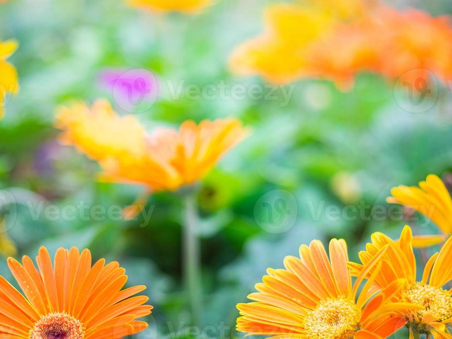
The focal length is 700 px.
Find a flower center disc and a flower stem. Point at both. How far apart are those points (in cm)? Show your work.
Flower center disc: pixel (332, 321), depth ≈ 30.8 cm
Flower stem: pixel (191, 254), depth ≈ 47.9 cm
Gap in the image plane ≈ 6.1 cm
Depth gap = 47.9 − 30.8 = 17.1 cm
Straight-line distance = √(gap in the image plane² + depth gap²) = √(6.1² + 17.1²) = 18.2 cm
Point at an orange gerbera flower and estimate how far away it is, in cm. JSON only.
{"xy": [53, 324], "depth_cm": 33.2}
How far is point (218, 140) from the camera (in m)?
0.410
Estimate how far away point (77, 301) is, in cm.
33.6
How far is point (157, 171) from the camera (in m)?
0.418
